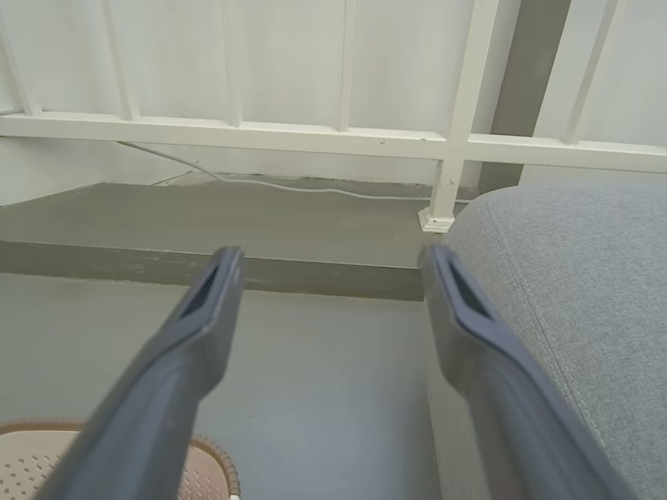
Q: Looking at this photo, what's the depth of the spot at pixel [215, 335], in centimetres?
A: 8.5cm
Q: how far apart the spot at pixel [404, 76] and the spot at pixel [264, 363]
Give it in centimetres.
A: 64.7cm
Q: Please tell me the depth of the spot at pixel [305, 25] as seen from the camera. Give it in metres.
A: 0.881m
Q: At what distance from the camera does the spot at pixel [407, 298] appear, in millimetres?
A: 796mm
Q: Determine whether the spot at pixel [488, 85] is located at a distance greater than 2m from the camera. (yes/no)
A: no
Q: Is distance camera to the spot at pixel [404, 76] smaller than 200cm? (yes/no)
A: yes
